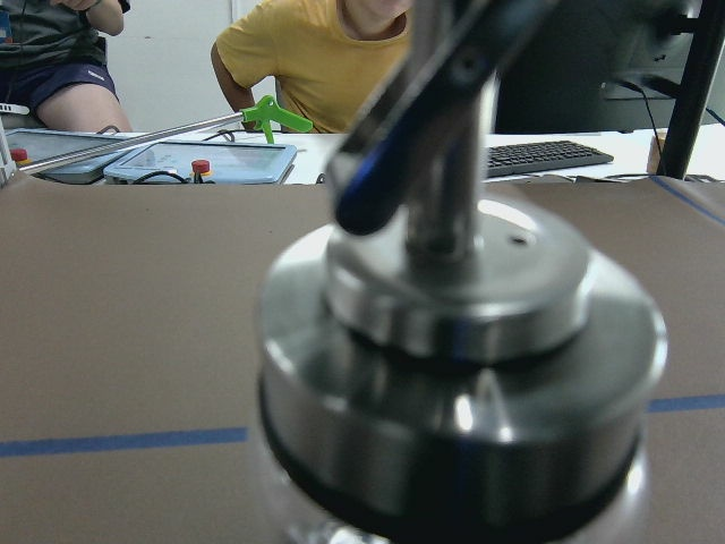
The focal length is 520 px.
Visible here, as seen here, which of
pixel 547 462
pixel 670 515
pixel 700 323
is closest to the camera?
pixel 547 462

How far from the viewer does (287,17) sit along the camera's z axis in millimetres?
1230

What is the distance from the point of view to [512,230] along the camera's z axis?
0.143m

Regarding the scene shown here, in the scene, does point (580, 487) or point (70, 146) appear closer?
point (580, 487)

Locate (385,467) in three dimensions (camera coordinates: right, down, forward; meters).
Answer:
(0.005, 0.043, 0.115)

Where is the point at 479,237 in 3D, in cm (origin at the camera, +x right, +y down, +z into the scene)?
(3.0, -0.9, 13.6)

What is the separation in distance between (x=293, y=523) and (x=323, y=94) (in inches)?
51.64

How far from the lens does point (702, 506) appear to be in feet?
0.798

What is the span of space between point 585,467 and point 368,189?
7.8cm

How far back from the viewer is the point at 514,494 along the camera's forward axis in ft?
0.375

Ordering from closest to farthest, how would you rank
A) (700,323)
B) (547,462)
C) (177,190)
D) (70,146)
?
(547,462)
(700,323)
(177,190)
(70,146)

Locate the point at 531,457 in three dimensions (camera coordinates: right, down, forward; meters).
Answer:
(0.036, 0.040, 0.111)

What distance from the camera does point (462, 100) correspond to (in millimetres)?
102

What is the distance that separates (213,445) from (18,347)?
0.160 meters

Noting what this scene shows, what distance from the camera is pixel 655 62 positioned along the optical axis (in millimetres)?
765

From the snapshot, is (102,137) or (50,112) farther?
(50,112)

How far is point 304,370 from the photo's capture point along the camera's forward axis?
0.121 m

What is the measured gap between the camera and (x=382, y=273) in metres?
0.125

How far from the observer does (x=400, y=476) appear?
0.375 feet

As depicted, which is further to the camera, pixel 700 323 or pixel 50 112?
pixel 50 112

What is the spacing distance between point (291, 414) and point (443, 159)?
6.8 centimetres

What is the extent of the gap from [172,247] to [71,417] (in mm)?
210

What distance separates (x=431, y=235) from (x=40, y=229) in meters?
0.477
